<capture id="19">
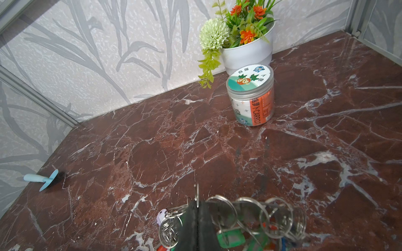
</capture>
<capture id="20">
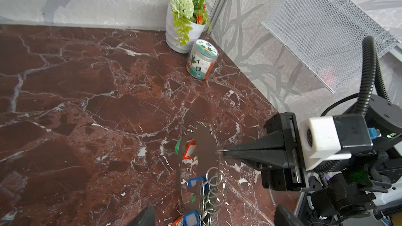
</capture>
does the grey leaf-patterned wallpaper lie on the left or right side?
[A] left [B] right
B
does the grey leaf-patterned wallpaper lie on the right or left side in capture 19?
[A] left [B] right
A
